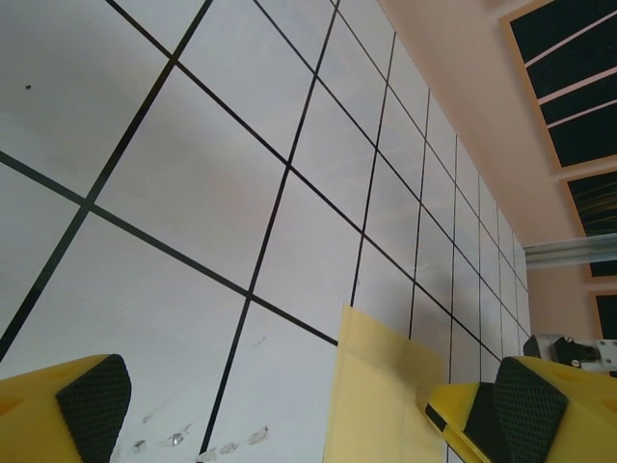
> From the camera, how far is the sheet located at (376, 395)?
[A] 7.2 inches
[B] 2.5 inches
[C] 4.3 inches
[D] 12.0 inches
[D]
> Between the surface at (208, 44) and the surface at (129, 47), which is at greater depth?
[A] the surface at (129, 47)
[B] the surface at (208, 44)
[B]
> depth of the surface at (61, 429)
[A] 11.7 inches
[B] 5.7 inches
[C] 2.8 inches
[C]
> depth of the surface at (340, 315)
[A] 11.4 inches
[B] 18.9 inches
[A]
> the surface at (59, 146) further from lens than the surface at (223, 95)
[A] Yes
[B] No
[B]
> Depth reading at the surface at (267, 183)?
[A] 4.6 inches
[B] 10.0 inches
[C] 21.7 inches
[B]
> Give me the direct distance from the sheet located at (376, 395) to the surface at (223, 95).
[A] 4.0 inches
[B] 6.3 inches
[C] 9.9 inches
[C]
